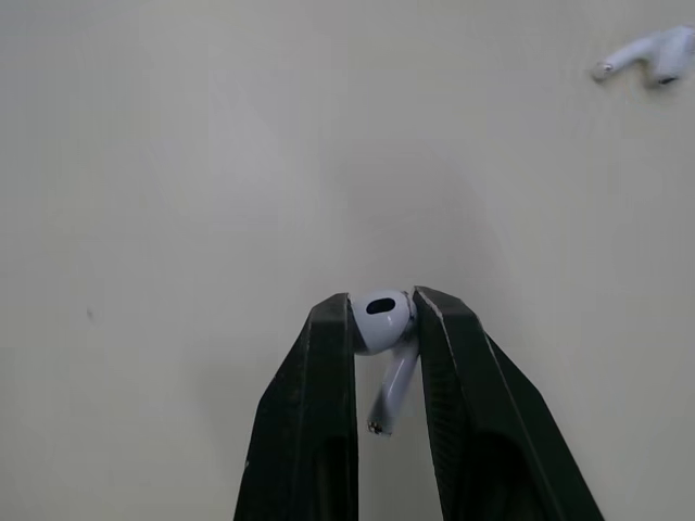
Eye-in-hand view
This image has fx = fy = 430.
what is distance of the point at (456, 329) to the camera
[cm] Answer: 7.6 cm.
Quick one: depth of the earbud at (380, 320), in cm? Answer: 8.9 cm.
What's the distance to the point at (373, 325) from the camera position, in cm? Answer: 8.8 cm.
From where this photo was taken, how far away is the point at (327, 368), in cm? Answer: 7.0 cm.
Which of the point at (655, 84) and the point at (468, 353) is at the greater distance from the camera? Answer: The point at (655, 84).
If you stretched a string from the earbud at (380, 320) straight to the point at (468, 353), how long would it be, in cm? Answer: 2.3 cm.
what is distance between the point at (373, 325) and the point at (434, 409)
[cm] Answer: 2.1 cm.
Depth estimate for the point at (434, 409), please. [cm] Answer: 7.8 cm.
